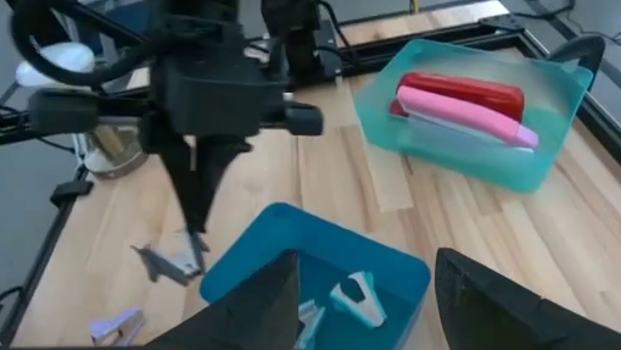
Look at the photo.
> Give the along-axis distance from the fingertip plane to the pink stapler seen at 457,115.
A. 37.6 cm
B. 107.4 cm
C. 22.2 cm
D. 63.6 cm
A. 37.6 cm
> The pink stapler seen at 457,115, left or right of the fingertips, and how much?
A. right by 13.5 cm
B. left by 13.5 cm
A. right by 13.5 cm
